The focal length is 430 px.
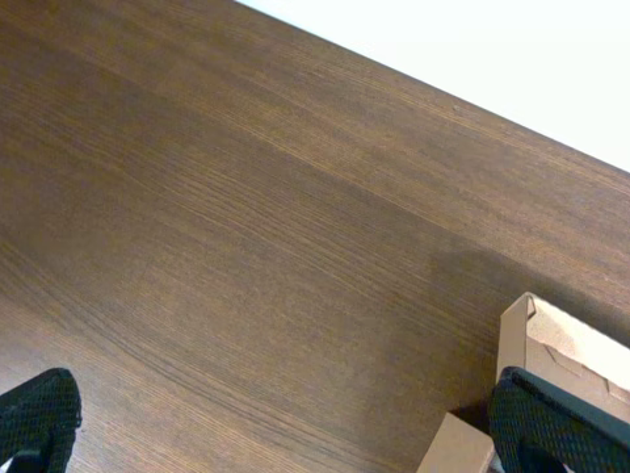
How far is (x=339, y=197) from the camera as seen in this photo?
46.9 centimetres

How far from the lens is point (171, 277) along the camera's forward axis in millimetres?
443

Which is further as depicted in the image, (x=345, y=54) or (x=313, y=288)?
(x=345, y=54)

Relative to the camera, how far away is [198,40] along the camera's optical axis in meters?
0.501

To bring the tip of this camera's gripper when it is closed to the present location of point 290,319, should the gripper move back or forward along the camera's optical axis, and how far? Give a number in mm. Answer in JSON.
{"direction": "forward", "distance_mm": 346}

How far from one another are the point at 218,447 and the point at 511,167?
0.429 metres

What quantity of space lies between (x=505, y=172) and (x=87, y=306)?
0.476 m

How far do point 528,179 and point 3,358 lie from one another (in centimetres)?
59.2

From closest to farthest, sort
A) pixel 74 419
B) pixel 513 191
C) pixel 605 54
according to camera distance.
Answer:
1. pixel 74 419
2. pixel 605 54
3. pixel 513 191

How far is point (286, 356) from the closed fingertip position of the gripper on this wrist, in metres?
0.350

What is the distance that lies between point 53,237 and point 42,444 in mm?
437

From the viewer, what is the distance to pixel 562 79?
1.344 ft

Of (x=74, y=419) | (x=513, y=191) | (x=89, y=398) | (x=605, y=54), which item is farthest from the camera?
(x=513, y=191)

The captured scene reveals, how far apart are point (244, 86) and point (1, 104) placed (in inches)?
11.20

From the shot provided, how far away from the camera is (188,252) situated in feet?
1.476

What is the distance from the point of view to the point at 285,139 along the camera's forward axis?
1.575 feet

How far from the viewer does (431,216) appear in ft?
1.541

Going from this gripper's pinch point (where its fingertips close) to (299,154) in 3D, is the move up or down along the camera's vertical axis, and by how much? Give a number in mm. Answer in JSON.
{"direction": "up", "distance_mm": 126}

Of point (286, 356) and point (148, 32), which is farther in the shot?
point (148, 32)

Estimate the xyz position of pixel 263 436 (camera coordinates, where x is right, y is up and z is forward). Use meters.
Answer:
(-0.051, -0.198, 0.417)

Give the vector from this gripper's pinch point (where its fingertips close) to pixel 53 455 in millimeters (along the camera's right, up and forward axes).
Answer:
(-47, -10, -13)

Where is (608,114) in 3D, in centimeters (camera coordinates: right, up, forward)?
(28.5, 11.8, 42.7)

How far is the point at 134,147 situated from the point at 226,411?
30.3cm

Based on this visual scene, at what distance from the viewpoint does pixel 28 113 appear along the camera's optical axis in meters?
0.473

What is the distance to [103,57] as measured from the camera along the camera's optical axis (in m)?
0.492

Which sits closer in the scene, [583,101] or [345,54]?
[583,101]

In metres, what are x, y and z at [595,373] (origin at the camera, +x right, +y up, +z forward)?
(0.271, -0.133, 0.423)
